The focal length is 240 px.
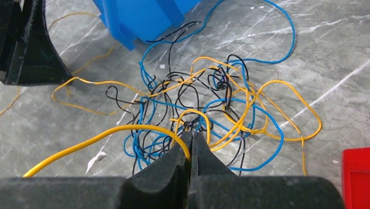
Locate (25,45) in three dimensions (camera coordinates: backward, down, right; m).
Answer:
(-0.260, -0.062, -0.166)

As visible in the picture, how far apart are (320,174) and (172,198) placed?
171 mm

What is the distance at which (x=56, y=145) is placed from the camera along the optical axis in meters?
0.316

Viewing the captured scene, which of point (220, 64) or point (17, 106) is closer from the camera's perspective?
point (220, 64)

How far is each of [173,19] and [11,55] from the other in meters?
0.174

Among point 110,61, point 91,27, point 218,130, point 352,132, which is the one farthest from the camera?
point 91,27

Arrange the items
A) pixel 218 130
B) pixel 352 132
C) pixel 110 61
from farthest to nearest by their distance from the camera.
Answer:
pixel 110 61 > pixel 218 130 > pixel 352 132

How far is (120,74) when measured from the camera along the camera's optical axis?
0.311 meters

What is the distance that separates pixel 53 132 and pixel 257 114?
265 mm

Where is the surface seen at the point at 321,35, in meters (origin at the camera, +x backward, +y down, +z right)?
(-0.221, -0.067, 0.132)

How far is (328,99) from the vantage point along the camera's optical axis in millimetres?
200

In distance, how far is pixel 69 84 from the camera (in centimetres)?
34.5

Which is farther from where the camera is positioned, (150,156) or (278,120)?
(150,156)

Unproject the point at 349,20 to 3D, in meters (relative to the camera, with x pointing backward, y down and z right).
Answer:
(-0.215, -0.080, 0.156)

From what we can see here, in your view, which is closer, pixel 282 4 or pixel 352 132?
pixel 352 132

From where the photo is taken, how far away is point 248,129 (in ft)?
0.712

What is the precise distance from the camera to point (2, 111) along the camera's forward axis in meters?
0.387

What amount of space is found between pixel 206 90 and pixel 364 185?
0.158 meters

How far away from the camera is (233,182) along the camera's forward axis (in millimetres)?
32

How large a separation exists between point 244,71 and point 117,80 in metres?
0.162

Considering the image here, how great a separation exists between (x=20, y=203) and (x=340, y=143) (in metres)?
0.215

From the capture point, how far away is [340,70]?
204 mm

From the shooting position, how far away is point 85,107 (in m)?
0.318
